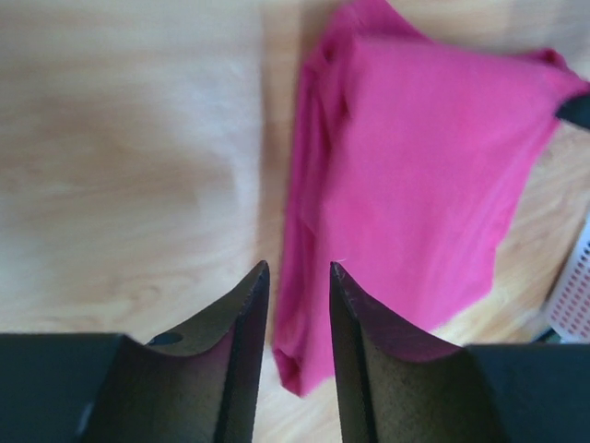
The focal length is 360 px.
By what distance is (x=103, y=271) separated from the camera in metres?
0.154

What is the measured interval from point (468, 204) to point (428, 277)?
55mm

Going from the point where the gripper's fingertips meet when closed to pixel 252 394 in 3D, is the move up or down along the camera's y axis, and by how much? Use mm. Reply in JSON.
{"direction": "down", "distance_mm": 25}

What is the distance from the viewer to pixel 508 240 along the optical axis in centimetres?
36.3

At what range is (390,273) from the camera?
0.218 m

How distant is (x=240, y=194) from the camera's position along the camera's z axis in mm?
172

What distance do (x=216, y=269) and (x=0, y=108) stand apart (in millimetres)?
107

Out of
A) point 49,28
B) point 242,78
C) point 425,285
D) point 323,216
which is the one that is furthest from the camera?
point 425,285

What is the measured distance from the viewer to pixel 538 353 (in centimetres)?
3.3

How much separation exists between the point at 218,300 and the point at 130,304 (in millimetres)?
87

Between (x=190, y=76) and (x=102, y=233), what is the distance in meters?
0.073

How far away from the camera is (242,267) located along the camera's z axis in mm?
193

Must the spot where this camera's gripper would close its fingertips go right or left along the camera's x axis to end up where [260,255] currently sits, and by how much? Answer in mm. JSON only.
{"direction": "left", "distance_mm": 21}

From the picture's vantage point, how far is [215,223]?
172 millimetres

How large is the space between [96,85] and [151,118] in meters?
0.021

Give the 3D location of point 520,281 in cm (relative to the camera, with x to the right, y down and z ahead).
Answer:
(26.9, 7.1, 43.7)

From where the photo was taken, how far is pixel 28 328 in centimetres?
14.7

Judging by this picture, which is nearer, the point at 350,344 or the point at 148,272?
the point at 350,344

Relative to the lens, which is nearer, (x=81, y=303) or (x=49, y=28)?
(x=49, y=28)

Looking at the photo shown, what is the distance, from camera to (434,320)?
282mm

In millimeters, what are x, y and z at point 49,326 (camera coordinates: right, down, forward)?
(-107, 44, 152)

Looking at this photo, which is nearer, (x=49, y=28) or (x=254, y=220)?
(x=49, y=28)

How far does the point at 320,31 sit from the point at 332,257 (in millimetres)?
105

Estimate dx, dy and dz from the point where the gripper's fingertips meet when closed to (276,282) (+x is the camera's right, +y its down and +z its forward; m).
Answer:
(-0.014, 0.014, 0.062)

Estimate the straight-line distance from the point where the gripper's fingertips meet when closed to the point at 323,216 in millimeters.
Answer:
35

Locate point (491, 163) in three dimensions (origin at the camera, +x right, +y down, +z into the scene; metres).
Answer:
(0.118, -0.037, 0.222)

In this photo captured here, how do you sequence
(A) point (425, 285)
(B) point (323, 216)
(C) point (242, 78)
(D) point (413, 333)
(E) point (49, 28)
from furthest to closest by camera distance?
(A) point (425, 285)
(B) point (323, 216)
(C) point (242, 78)
(E) point (49, 28)
(D) point (413, 333)
